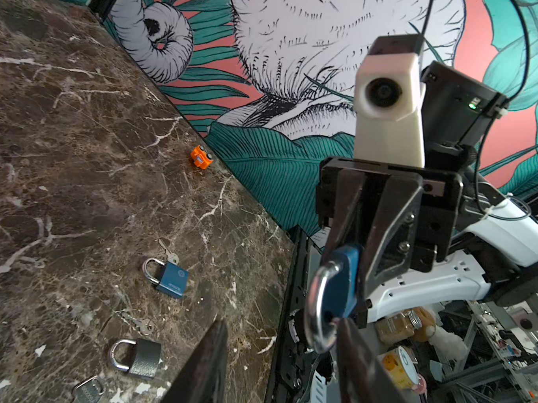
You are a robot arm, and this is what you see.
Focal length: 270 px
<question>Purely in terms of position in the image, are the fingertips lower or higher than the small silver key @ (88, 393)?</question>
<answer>Higher.</answer>
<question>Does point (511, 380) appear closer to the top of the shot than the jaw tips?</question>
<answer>No.</answer>
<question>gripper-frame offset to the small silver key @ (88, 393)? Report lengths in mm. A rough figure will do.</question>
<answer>Left by 169 mm / down by 178 mm / forward by 73 mm.</answer>
